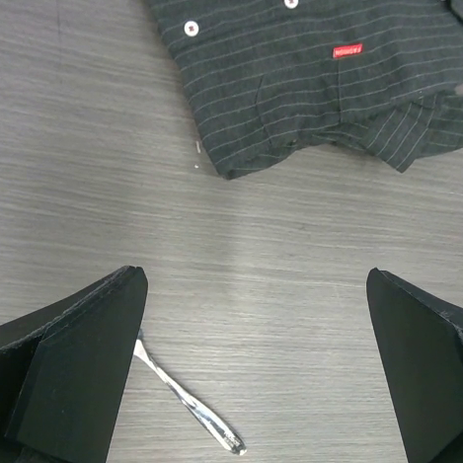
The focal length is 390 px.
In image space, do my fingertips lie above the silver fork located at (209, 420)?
Yes.
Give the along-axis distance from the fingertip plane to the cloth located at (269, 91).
About 20.7 cm along the axis.
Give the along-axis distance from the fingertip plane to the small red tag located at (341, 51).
About 23.2 cm along the axis.
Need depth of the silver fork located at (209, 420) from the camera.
About 33.2 cm from the camera.
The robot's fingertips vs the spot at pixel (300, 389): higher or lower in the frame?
The robot's fingertips are higher in the frame.
